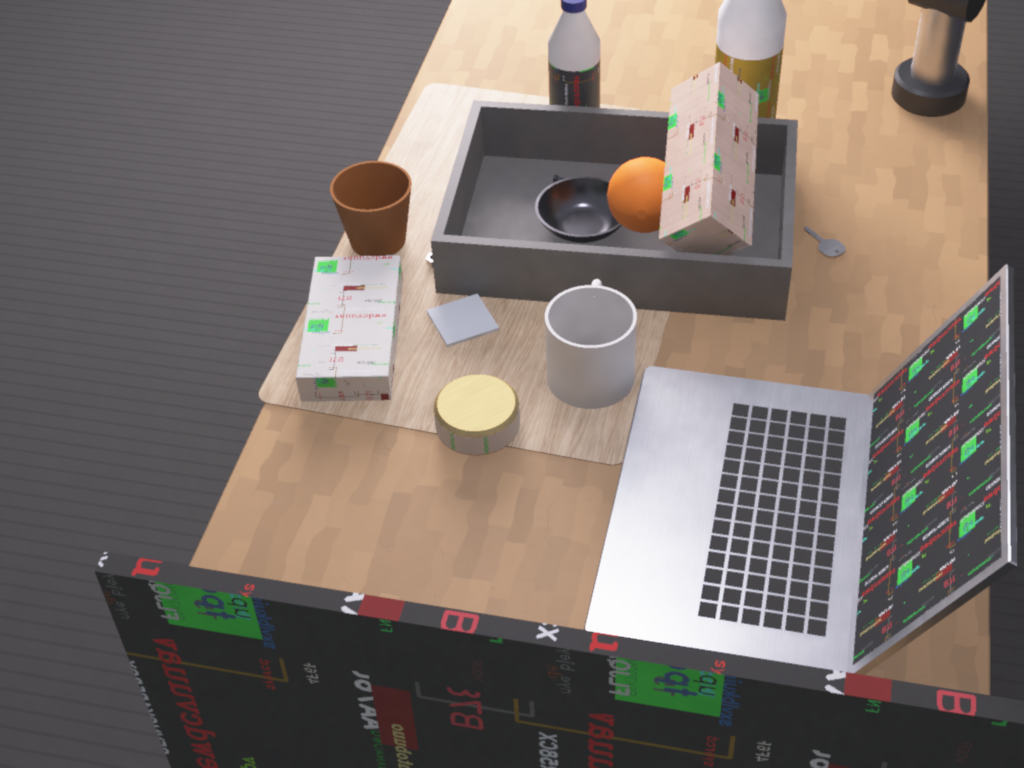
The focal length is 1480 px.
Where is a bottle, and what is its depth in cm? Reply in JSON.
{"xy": [574, 58], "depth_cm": 169.8}
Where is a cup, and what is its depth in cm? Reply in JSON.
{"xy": [370, 194], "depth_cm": 168.9}
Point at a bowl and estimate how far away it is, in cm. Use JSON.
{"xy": [577, 209], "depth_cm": 170.8}
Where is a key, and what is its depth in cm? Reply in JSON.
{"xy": [827, 245], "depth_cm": 165.5}
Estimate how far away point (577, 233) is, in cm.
167.8
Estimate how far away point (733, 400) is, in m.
1.479
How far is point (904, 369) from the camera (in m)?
1.426
